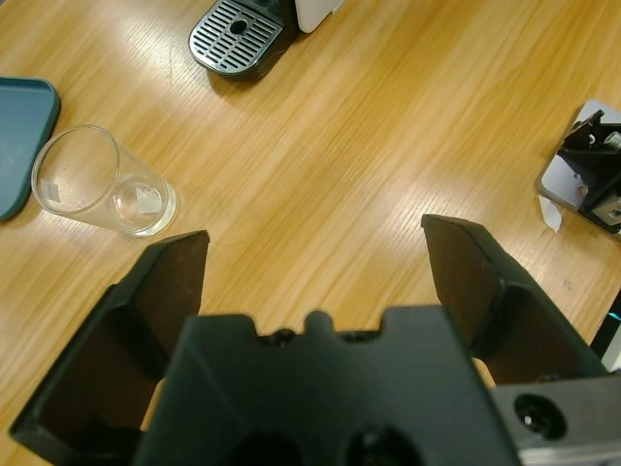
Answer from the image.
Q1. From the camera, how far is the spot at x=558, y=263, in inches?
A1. Approximately 10.0 in.

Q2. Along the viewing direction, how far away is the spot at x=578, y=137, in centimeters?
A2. Approximately 24.5 cm.

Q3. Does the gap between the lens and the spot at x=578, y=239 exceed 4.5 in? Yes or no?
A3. Yes.

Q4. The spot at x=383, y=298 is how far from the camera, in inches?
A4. Approximately 10.2 in.

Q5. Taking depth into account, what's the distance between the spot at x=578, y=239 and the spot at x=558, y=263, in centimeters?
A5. Approximately 3.0 cm.

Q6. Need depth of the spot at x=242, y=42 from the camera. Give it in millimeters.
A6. Approximately 286 mm.

